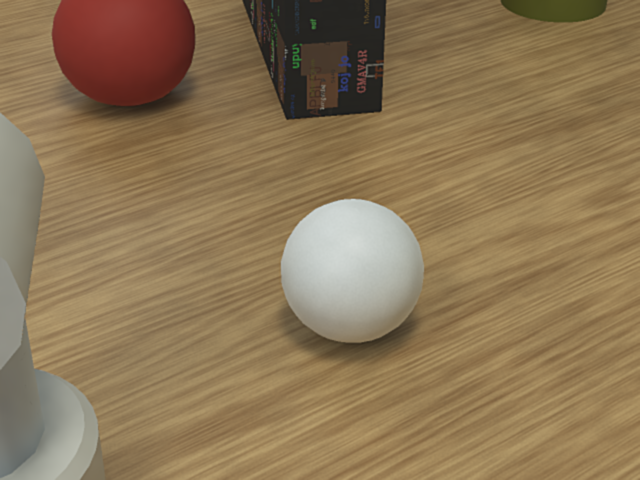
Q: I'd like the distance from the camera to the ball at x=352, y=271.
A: around 408 millimetres
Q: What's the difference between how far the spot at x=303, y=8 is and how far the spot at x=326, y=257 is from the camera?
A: around 163 millimetres
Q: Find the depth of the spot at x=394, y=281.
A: around 412 millimetres
